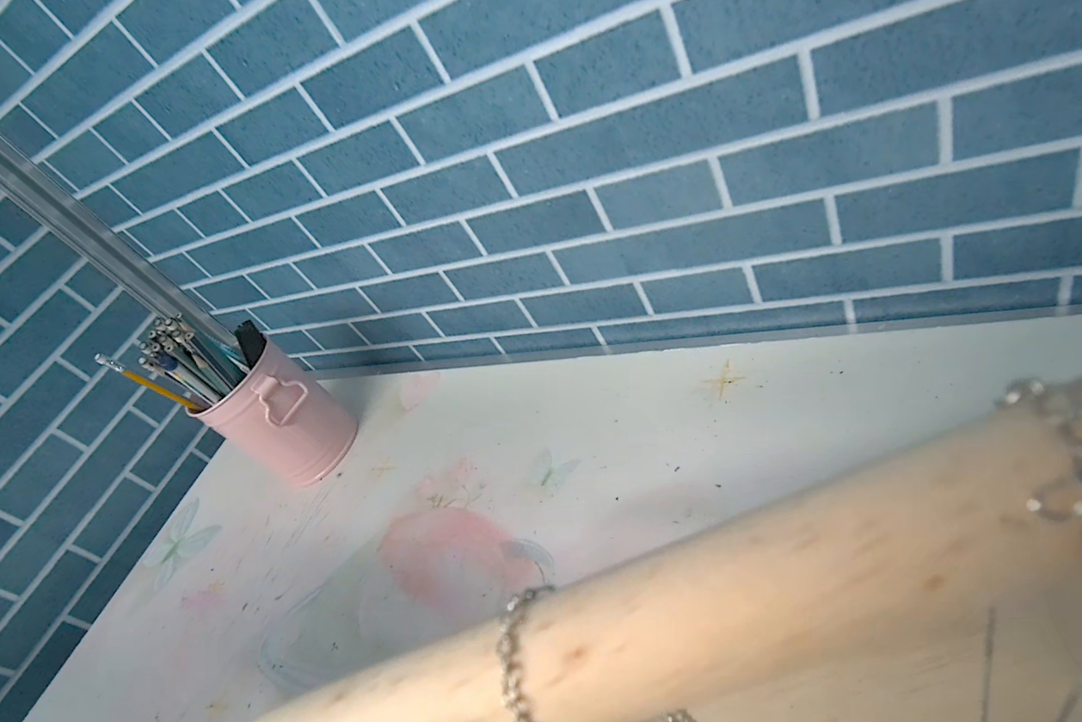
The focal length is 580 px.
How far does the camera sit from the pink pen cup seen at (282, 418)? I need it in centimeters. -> Its depth is about 53.9 centimeters.
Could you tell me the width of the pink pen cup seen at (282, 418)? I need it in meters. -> About 0.113 meters.
